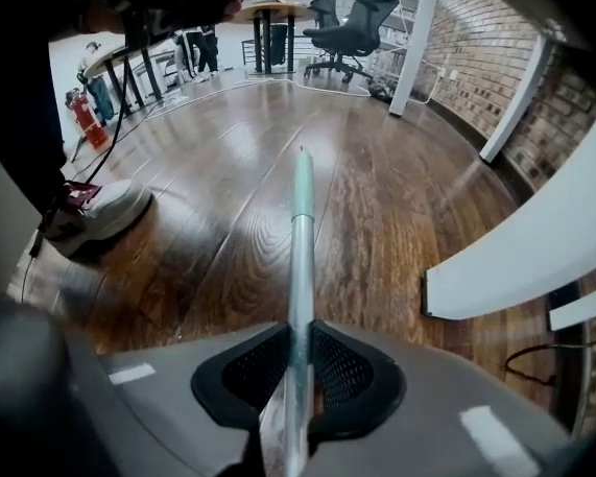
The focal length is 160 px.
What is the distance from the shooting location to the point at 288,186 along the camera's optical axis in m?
0.22

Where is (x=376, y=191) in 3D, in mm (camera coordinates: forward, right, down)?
(222, 119, -73)

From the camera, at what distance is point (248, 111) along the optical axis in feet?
1.36

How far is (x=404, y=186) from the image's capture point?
0.768 feet

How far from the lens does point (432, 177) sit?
0.853 feet

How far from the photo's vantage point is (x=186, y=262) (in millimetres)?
157

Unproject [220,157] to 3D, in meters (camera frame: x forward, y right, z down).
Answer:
(0.264, -0.146, -0.154)

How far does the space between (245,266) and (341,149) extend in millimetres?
278

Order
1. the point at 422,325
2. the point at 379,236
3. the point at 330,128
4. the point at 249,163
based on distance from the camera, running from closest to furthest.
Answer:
the point at 422,325, the point at 379,236, the point at 249,163, the point at 330,128

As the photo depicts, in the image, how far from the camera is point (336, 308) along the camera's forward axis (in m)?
0.14

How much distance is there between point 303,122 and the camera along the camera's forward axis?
1.165ft

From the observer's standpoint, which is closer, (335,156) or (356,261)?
(356,261)

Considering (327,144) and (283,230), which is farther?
(327,144)

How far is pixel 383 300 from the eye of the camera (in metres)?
0.14

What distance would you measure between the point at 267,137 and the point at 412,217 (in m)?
0.32

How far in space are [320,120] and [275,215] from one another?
35.3 centimetres

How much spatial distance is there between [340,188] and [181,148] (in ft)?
1.21
